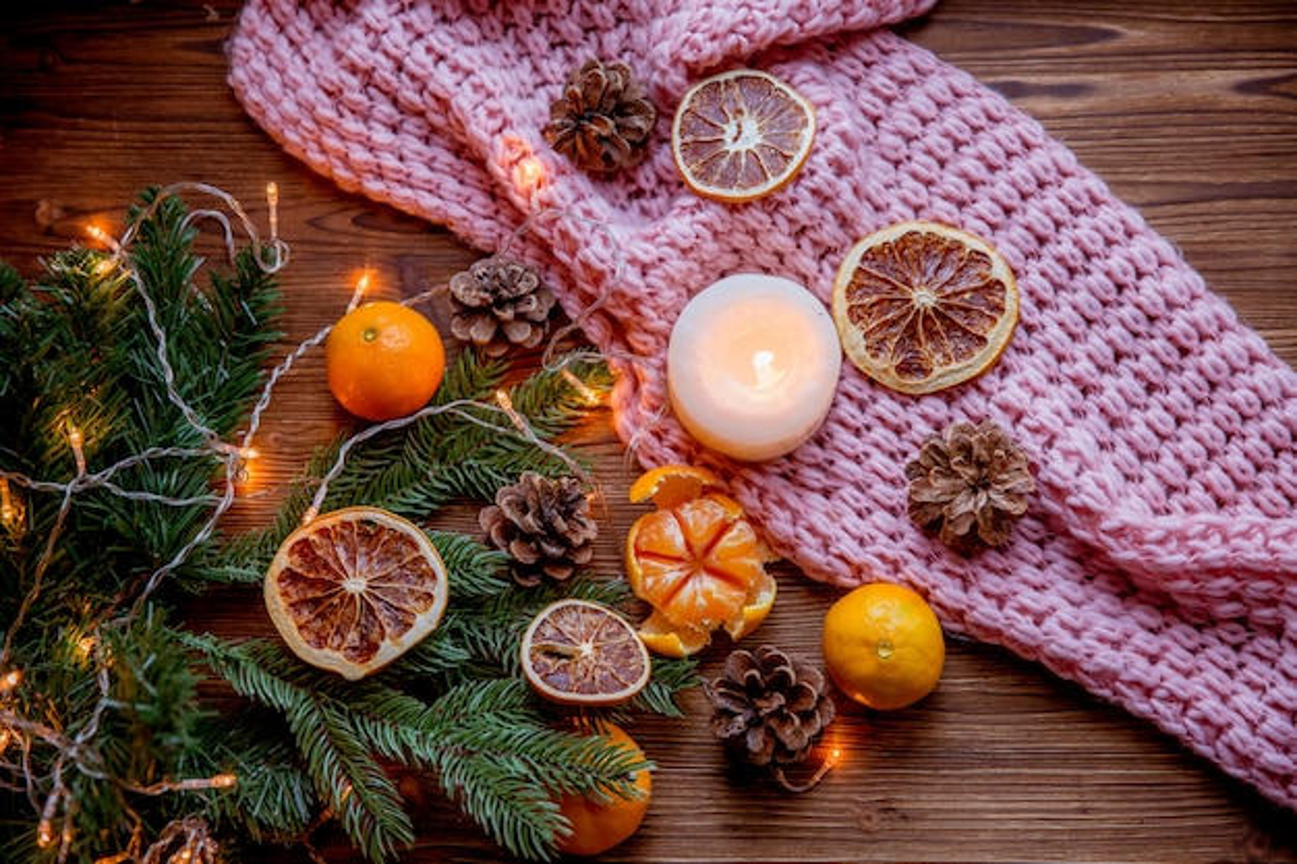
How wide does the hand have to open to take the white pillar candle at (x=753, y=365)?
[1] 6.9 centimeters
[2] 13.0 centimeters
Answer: 1
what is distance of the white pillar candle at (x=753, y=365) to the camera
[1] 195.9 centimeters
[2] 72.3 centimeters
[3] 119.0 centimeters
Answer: 2
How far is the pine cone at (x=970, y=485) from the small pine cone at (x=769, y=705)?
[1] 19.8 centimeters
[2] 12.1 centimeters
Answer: 2
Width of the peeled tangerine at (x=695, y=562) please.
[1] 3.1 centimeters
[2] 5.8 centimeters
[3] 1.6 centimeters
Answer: 2
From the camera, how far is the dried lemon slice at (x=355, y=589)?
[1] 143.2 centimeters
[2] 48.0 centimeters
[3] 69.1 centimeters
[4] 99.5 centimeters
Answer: 3
